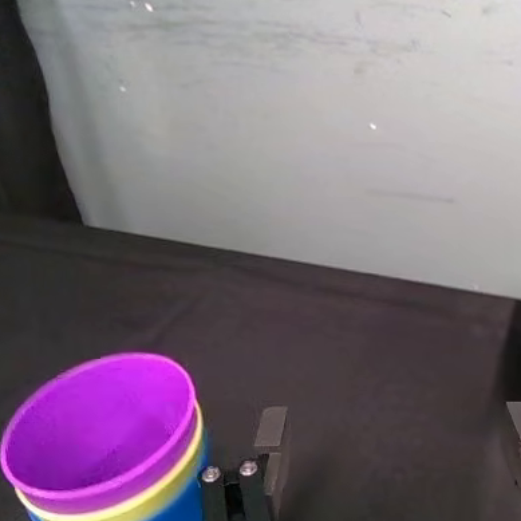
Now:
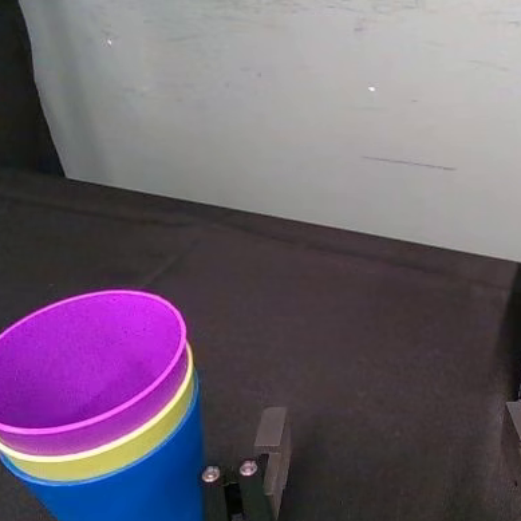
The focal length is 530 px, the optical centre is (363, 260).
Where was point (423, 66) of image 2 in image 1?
[422, 104]
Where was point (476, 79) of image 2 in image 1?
[473, 116]
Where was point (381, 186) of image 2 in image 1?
[385, 219]
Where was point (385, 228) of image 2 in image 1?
[391, 259]
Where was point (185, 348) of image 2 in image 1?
[194, 409]
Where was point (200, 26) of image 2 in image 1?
[207, 72]
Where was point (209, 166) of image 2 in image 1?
[219, 204]
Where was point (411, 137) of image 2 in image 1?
[413, 172]
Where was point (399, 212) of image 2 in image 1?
[405, 243]
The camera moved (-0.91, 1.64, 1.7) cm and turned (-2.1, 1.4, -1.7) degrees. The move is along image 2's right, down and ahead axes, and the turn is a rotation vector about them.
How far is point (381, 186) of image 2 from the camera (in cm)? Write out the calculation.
Same point in image 1: (385, 219)
Lens distortion: small
Corrected for the turn = (385, 219) rotated by (2.1, -1.4, 1.7) degrees = (374, 200)
Parallax in y = 200 - 186 = 14 px
Pixels from centre = 200 - 260 = -60 px
Depth = (focal length * move down - pixels from centre * move ahead) / parallax = (530 * 1.64 - (-60) * 1.7) / 14 = (869.2 - (-102)) / 14 = 971.2 / 14 = 69.4 cm
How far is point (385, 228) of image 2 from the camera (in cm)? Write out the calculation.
Same point in image 1: (391, 259)
Lens distortion: small
Corrected for the turn = (391, 259) rotated by (2.1, -1.4, 1.7) degrees = (378, 240)
Parallax in y = 240 - 228 = 12 px
Pixels from centre = 240 - 260 = -20 px
Depth = (focal length * move down - pixels from centre * move ahead) / parallax = (530 * 1.64 - (-20) * 1.7) / 12 = (869.2 - (-34)) / 12 = 903.2 / 12 = 75.3 cm
